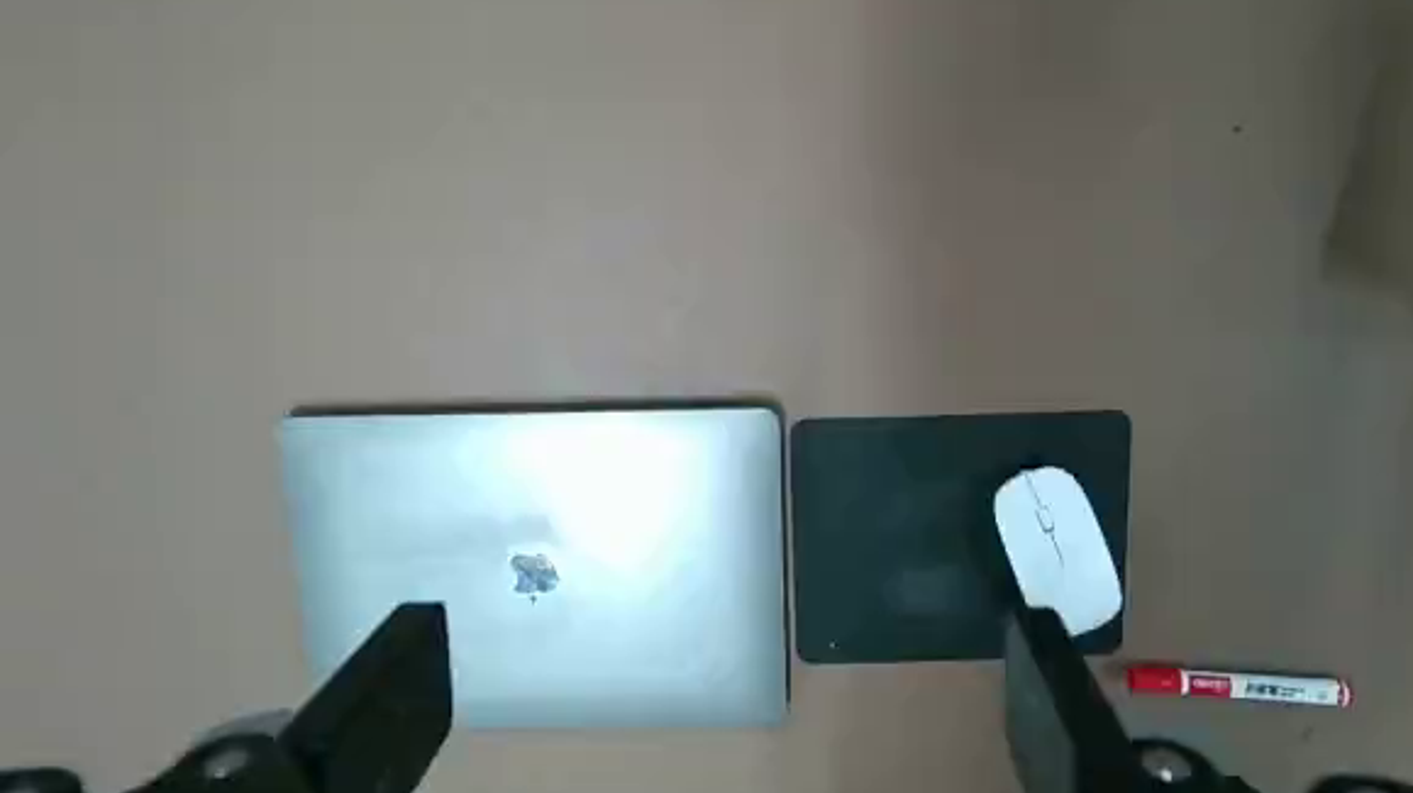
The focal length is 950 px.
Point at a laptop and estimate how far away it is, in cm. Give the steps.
Pixel: (599, 552)
Edge pixels: (298, 574), (784, 565)
Span in pixels = √((784 − 298)² + (574 − 565)²) = 486 px
True span ≈ 30.5 cm
Depth = focal length × true span / span in pixels = 950 × 30.5 / 486 = 59.6 cm
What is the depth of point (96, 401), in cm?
57.7
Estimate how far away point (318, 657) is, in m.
0.60
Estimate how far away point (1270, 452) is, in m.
0.58
